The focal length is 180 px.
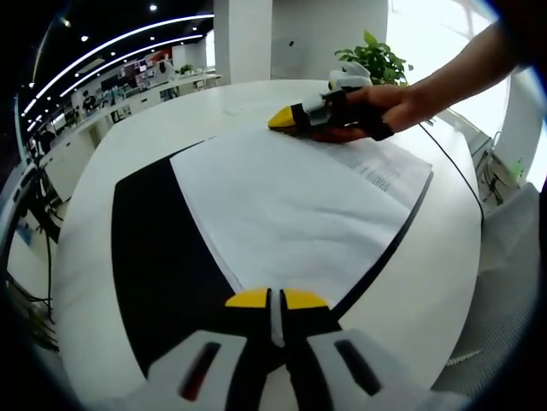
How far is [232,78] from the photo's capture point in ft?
7.03

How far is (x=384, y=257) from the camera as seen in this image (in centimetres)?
14.0

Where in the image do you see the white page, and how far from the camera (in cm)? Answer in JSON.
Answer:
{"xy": [282, 206], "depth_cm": 17.7}

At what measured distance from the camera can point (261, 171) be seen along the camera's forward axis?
8.53 inches

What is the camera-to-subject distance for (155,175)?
0.731ft

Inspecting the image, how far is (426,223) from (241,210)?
0.735 ft

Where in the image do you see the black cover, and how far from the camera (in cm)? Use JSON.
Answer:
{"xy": [146, 248], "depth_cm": 14.1}

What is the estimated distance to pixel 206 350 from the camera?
49 millimetres

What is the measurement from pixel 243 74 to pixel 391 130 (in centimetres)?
282.8

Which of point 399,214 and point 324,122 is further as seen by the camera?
point 324,122

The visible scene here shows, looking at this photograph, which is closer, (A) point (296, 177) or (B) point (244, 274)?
(B) point (244, 274)

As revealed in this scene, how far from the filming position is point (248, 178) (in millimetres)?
208

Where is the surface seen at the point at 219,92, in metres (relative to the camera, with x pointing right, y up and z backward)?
(-0.246, 0.490, -0.647)

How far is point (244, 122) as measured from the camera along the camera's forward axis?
350 millimetres

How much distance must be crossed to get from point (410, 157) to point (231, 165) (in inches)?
12.24

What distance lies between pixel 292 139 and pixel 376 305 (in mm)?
250

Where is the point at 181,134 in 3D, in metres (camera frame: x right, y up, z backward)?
(-0.202, 0.154, -0.328)

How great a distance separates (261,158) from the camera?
0.776ft

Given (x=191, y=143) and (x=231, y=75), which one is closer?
(x=191, y=143)
